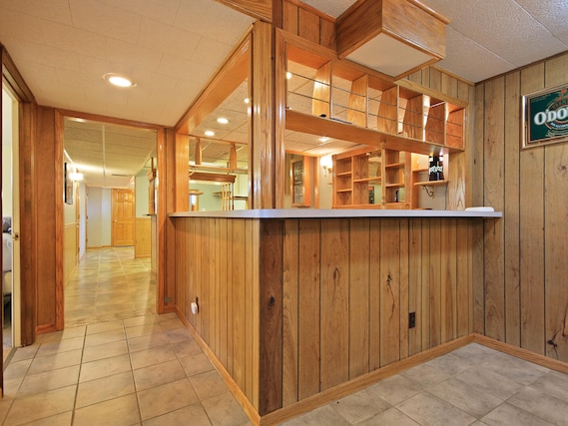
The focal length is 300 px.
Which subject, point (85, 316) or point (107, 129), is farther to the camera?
point (107, 129)

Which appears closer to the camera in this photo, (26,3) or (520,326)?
(26,3)

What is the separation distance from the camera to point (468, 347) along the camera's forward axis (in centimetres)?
232

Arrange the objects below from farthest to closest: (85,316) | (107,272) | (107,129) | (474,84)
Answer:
(107,272) → (107,129) → (85,316) → (474,84)

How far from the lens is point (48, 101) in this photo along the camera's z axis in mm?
2599

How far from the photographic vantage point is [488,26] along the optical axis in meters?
1.73

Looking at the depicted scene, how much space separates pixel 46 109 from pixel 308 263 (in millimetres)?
2854

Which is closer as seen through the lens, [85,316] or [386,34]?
[386,34]

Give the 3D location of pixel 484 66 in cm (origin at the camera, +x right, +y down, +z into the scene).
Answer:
(151, -110, 219)

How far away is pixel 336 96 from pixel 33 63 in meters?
2.22

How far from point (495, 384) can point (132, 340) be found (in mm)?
2707

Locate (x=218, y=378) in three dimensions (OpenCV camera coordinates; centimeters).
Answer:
(-43, 108, 193)

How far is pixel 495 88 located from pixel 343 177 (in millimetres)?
2974

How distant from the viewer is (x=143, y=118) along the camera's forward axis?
303cm

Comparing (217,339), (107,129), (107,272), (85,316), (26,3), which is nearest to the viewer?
(26,3)

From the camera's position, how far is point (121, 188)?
9919 millimetres

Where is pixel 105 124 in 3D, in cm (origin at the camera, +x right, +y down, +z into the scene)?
(-188, -94, 315)

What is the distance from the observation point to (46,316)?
2.75m

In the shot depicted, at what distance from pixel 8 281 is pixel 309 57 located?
375cm

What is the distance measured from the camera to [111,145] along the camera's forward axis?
14.6 ft

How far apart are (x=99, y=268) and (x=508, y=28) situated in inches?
268

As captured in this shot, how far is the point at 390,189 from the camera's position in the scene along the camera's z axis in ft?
14.2

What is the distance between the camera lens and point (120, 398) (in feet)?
5.67
